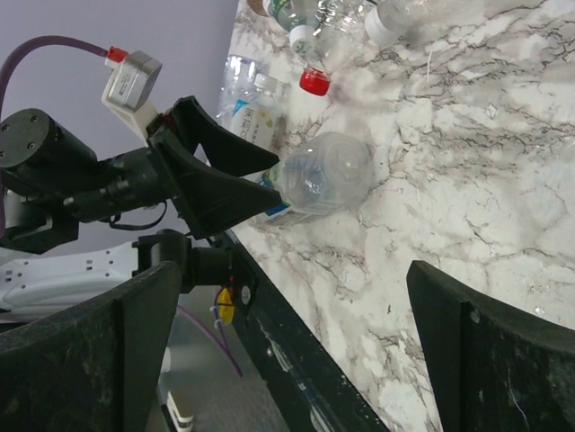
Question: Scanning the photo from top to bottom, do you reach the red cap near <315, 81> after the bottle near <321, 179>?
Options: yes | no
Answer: no

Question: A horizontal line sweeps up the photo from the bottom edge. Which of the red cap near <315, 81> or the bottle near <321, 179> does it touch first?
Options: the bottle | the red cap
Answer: the bottle

